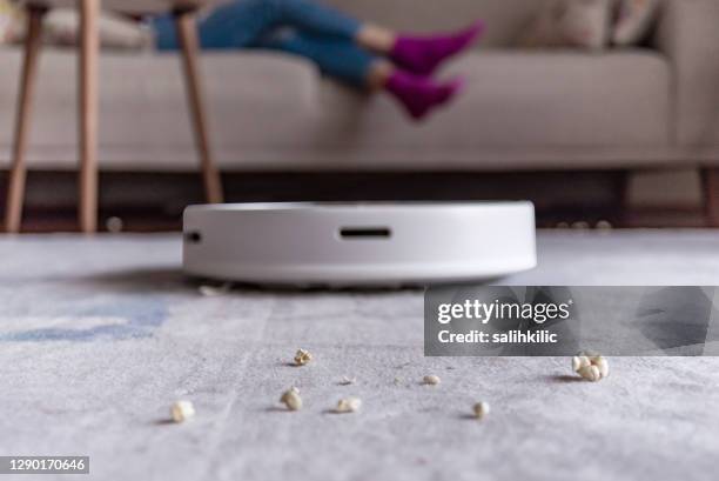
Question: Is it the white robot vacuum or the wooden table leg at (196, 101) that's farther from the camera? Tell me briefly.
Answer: The wooden table leg is the farther one.

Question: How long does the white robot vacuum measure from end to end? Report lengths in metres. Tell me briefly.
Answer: It's 0.36 meters long.

